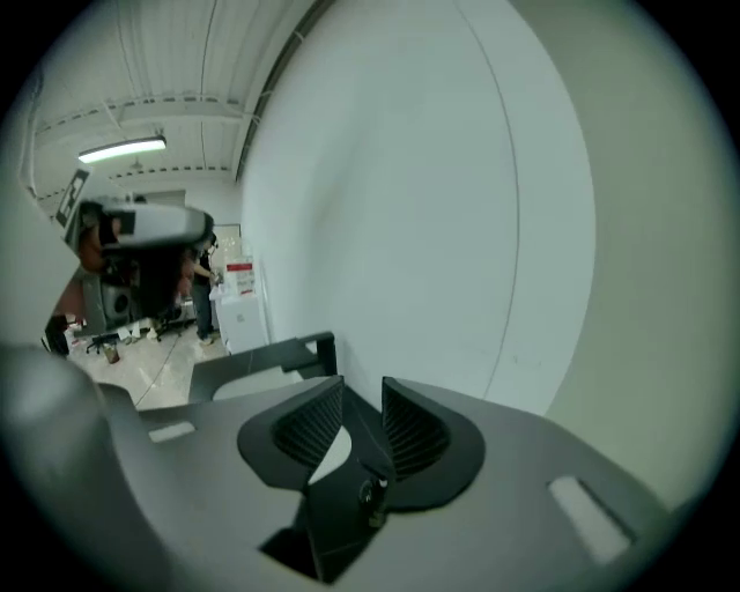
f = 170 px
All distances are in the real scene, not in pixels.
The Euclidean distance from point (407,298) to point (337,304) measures 268mm.
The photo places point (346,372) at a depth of 556mm.
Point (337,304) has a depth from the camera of 535mm.
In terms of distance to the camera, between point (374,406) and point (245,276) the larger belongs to point (245,276).
